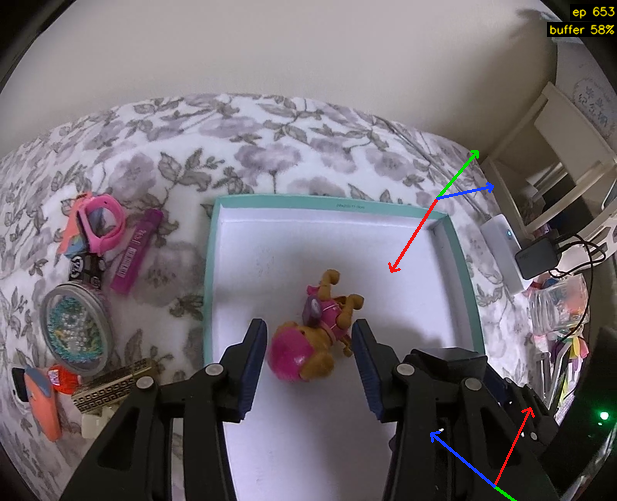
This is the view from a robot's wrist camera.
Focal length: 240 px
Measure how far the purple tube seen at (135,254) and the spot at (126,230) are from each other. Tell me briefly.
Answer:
It comes to 1.5 inches.
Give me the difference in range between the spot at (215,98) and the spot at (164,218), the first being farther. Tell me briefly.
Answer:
Just about 3.3 inches.
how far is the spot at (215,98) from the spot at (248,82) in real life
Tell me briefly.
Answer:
About 2.2 inches.
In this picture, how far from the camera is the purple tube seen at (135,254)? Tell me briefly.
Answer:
The camera is 6.3 inches from the purple tube seen at (135,254).
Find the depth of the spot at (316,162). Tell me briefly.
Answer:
Looks like 9.7 inches.
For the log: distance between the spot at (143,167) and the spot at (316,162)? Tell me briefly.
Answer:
I'd say 7.8 inches.
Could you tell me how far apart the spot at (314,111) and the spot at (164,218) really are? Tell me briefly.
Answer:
9.9 inches
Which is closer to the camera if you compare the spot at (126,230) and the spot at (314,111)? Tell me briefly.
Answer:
The spot at (126,230), I think.
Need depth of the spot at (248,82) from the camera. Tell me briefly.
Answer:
It's about 10.9 inches away.
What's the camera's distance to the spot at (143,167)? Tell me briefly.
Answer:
Close to 7.9 inches.
